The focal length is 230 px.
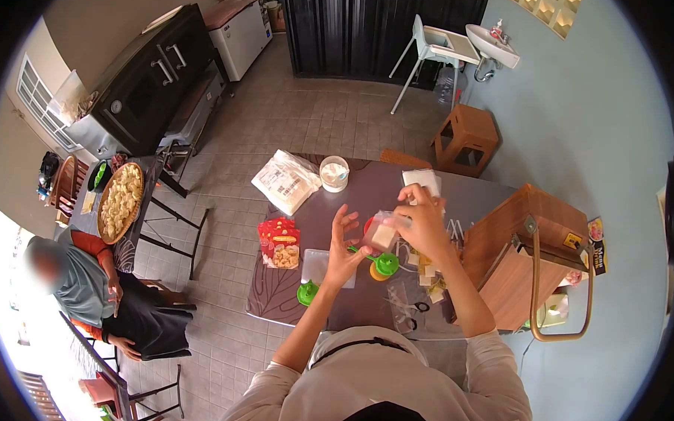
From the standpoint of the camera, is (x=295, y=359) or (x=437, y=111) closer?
(x=295, y=359)

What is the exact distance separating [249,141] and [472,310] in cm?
192.7

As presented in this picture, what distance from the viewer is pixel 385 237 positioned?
0.394 meters

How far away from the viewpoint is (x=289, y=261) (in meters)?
0.688

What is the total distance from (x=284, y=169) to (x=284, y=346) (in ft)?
1.873

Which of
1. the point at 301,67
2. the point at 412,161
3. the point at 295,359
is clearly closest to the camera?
the point at 295,359

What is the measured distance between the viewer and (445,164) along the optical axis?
1477 mm

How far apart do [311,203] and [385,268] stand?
354mm

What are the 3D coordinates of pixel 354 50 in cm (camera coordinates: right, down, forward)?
(17.6, -152.6, 179.2)

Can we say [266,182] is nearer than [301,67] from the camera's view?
Yes

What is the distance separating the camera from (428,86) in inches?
69.14

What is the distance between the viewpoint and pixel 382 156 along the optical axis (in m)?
1.164

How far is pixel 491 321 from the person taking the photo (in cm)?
30.6

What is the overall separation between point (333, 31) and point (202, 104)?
1.326m

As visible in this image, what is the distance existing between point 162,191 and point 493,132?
258.1 cm

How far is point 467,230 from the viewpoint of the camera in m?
0.701

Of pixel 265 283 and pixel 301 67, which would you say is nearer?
pixel 265 283

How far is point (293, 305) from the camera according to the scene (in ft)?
2.086

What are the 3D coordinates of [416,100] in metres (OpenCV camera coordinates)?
(0.729, -0.998, 1.825)

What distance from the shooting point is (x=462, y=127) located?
1.173 metres

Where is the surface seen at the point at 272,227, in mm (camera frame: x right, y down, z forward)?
(-212, 54, 729)

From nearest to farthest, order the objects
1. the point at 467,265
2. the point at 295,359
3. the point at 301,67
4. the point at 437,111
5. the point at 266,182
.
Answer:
1. the point at 295,359
2. the point at 467,265
3. the point at 266,182
4. the point at 437,111
5. the point at 301,67

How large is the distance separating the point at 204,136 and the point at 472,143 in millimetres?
2134
